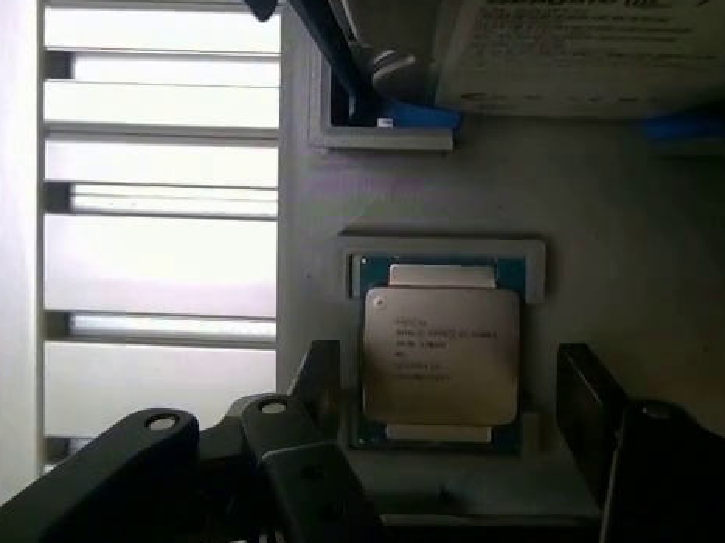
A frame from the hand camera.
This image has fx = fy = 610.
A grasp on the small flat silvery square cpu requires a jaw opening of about 0.042m.
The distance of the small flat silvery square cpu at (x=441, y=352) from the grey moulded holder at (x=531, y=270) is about 0.033m.
